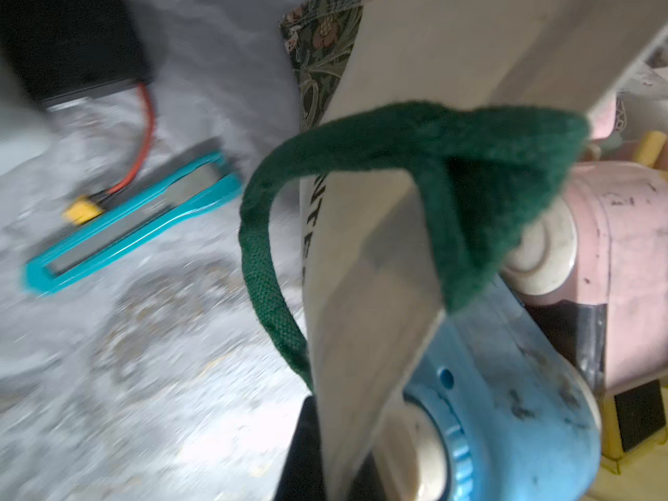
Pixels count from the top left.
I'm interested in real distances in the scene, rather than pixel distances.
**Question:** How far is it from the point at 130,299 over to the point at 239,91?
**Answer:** about 157 millimetres

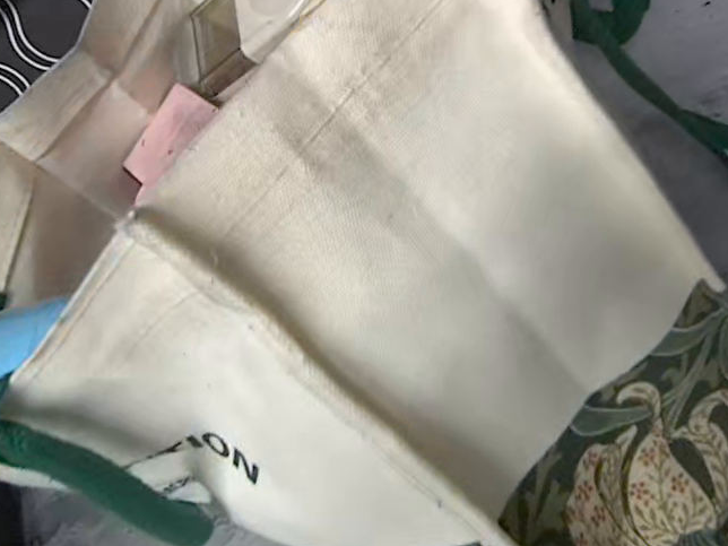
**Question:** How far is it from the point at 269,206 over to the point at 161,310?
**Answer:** about 39 millimetres

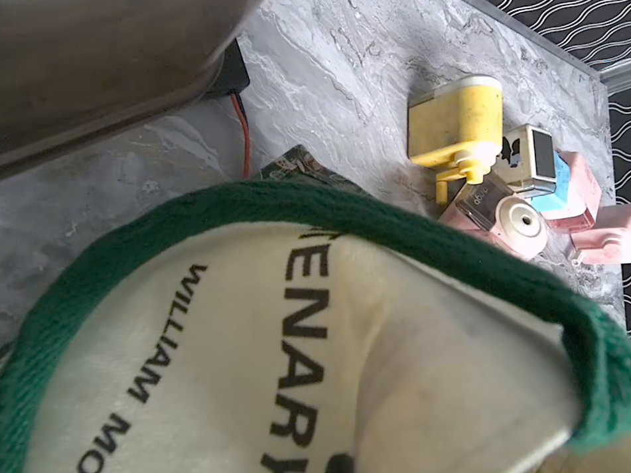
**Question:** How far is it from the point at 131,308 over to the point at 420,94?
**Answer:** about 367 millimetres

